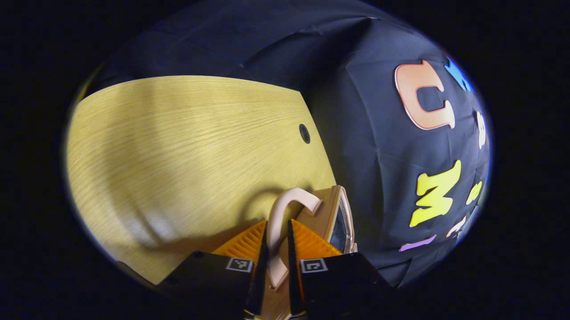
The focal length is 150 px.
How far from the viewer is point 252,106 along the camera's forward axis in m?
0.169

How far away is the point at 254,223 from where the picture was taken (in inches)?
5.11

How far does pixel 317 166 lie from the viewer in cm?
33.5

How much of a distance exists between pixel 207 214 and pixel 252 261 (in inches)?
2.17

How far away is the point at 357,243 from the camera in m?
0.582

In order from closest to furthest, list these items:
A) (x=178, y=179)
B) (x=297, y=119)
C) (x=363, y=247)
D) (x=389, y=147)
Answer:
(x=178, y=179) < (x=297, y=119) < (x=389, y=147) < (x=363, y=247)

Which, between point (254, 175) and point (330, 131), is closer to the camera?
point (254, 175)

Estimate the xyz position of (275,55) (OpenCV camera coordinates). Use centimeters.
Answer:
(-2.7, -36.8, 31.4)

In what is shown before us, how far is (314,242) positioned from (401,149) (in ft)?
1.450

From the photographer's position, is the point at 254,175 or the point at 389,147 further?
the point at 389,147

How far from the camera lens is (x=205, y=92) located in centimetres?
10.8

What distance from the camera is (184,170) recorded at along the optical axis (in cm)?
8.4

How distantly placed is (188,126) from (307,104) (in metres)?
0.387

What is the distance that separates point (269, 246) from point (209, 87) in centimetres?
18.0

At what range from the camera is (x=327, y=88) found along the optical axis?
0.352 meters

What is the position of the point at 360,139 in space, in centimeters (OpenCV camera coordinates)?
(23.5, -7.6, 38.4)

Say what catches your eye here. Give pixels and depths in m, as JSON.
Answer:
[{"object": "tabletop", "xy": [178, 146], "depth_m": 0.083}]

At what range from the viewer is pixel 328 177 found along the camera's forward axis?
1.320 ft
